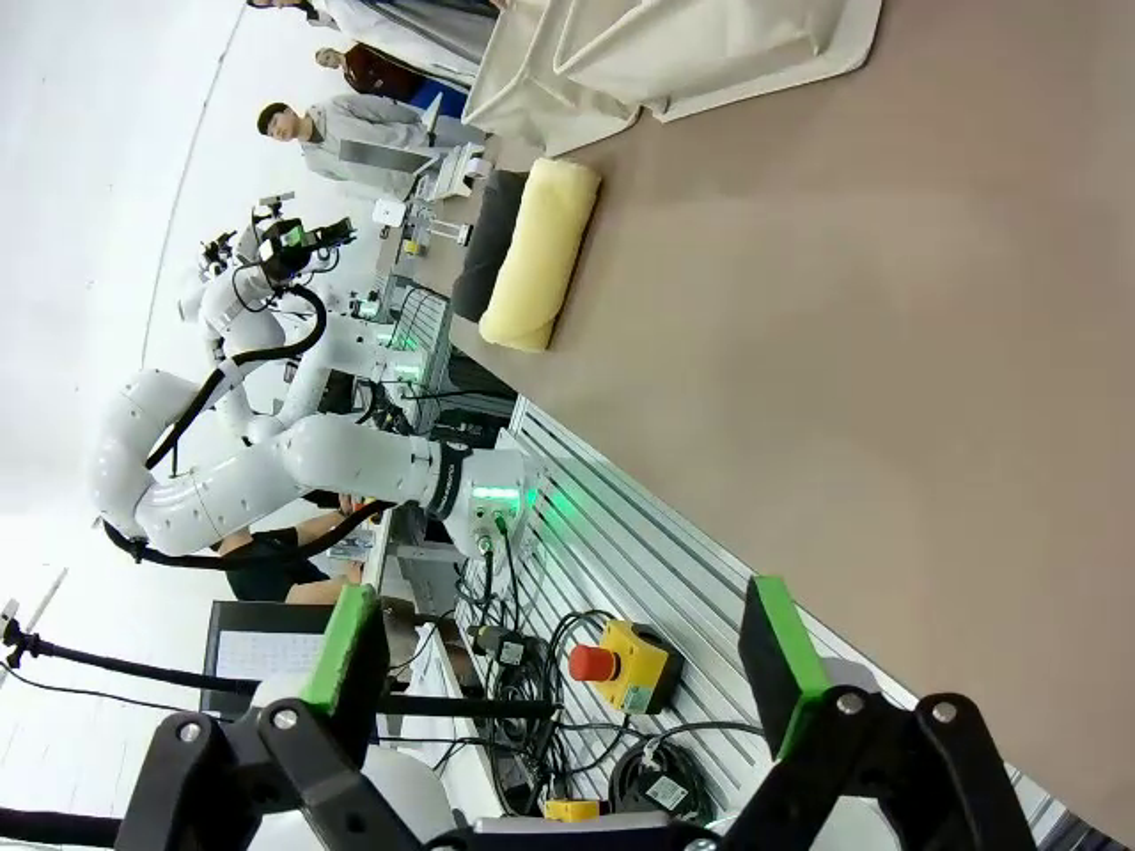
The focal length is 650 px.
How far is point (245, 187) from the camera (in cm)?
447.2
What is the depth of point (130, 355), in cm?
434.5
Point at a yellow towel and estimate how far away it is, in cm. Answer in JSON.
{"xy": [557, 202], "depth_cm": 64.3}
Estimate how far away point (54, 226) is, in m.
3.733
